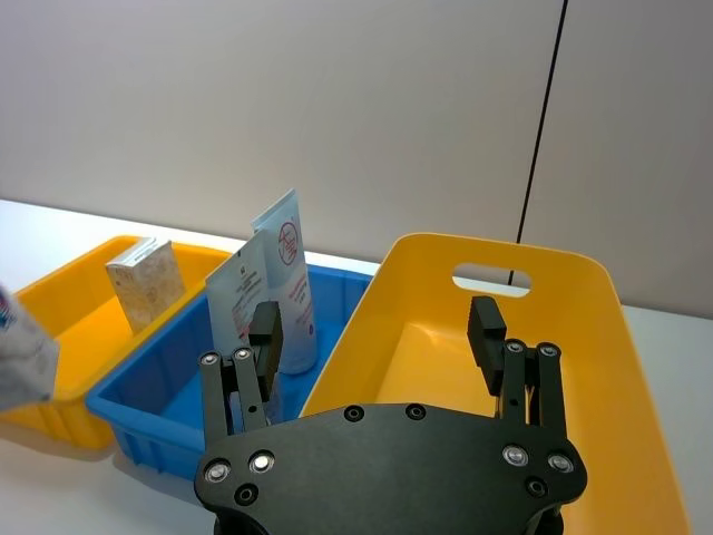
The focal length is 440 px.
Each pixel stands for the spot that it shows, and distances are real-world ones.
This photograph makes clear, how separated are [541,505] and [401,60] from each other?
0.469 meters

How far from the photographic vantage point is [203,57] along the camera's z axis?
1.828ft

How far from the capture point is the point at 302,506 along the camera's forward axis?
10.1 centimetres

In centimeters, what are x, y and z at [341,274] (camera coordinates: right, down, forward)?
(-1.9, 1.0, 47.5)

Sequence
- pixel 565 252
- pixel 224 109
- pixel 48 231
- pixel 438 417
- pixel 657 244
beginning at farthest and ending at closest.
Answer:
pixel 48 231
pixel 224 109
pixel 657 244
pixel 565 252
pixel 438 417

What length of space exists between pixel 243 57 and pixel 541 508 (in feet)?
1.875

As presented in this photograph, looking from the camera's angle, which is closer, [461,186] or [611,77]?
[611,77]

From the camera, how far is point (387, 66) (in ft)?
1.592

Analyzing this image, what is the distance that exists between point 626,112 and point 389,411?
43.8 cm

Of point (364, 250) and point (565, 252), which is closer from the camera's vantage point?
point (565, 252)

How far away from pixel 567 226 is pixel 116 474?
1.684 feet

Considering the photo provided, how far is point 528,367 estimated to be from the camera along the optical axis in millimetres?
152

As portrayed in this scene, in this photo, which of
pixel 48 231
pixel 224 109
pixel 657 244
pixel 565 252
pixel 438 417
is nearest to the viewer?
pixel 438 417

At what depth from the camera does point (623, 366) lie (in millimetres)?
289

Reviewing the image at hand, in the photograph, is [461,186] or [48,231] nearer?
[461,186]

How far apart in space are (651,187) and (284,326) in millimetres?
399

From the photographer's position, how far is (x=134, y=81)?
1.997ft

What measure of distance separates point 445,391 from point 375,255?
26.4 centimetres

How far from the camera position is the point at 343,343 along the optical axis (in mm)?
312

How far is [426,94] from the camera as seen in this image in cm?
48.7

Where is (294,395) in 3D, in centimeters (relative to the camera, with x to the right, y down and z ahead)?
(-6.0, 12.2, 41.1)

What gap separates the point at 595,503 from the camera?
0.941 feet

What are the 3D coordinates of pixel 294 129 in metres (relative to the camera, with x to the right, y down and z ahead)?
(-0.083, -0.176, 0.568)
